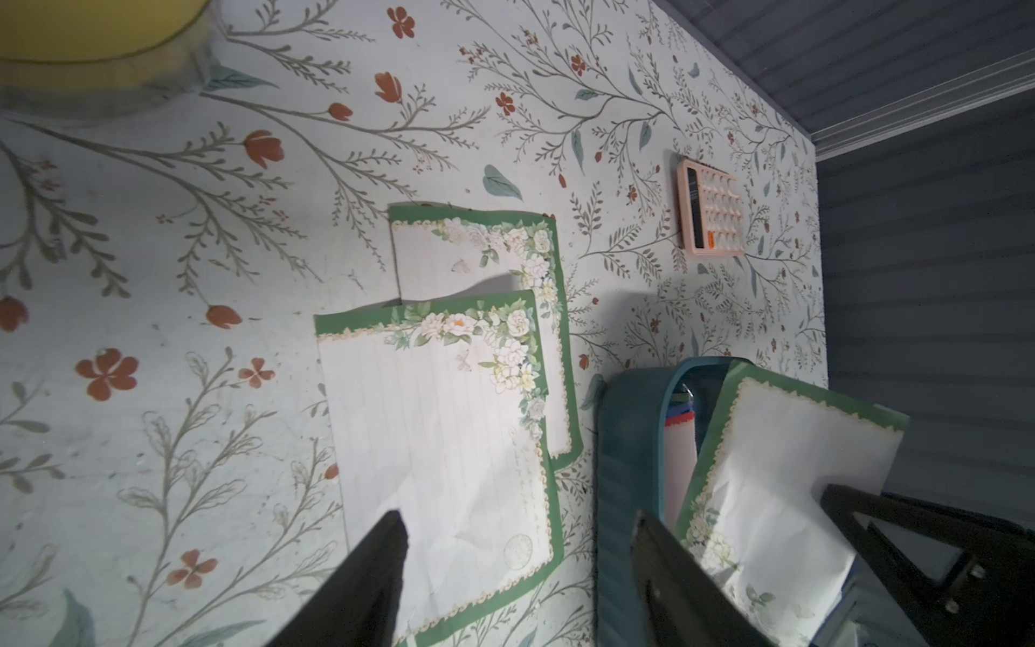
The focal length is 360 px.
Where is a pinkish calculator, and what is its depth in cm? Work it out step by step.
Position in the image: (708, 210)
Opposite edges: (707, 166), (713, 255)
Apparent size = sqrt((713 - 707)^2 + (255 - 166)^2) = 89 px
Actual size: about 8.6 cm
Depth = focal length * actual size / apparent size = 360 * 8.6 / 89 = 34.8 cm
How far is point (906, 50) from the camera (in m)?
0.484
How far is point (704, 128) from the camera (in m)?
0.404
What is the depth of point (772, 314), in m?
0.485
